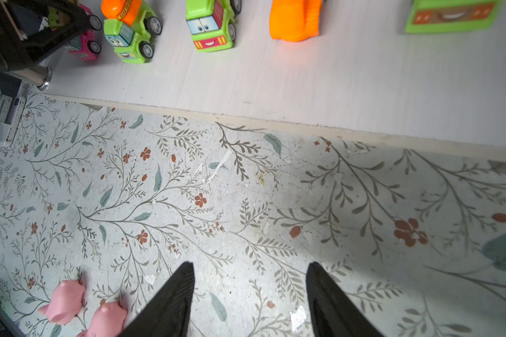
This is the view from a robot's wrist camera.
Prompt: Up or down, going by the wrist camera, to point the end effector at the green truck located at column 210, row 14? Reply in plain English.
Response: For pointing at the green truck located at column 210, row 14, the required shift in the wrist image is up.

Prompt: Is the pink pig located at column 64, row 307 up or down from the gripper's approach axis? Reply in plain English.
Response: In the gripper frame, pointing straight at the pink pig located at column 64, row 307 requires the gripper to move down.

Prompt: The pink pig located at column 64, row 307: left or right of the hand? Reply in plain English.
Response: With respect to the fingers, the pink pig located at column 64, row 307 is located on the left.

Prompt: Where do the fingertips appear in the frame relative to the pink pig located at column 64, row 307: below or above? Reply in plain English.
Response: The fingertips appear above the pink pig located at column 64, row 307 in the frame.

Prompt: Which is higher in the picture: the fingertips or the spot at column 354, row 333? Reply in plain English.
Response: The fingertips are higher in the picture.

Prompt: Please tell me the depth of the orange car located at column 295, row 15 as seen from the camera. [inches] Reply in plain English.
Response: Measured from the camera, the orange car located at column 295, row 15 is 4.0 in away.

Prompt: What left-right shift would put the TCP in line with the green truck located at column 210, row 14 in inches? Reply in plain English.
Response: Laterally, the green truck located at column 210, row 14 lies away from the gripper tips by 0.9 in to the left.

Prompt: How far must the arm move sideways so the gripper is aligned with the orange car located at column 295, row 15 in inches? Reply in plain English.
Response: The left/right displacement of the orange car located at column 295, row 15 relative to the tool tip is 1.0 in to the right.

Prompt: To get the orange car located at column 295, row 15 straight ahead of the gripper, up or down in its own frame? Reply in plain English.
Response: To aim directly at the orange car located at column 295, row 15, the end effector must shift, in its own frame, up.

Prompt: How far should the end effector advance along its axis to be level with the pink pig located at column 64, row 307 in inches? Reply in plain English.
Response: The remaining forward travel before the fingers are even with the pink pig located at column 64, row 307 is 2.7 in.

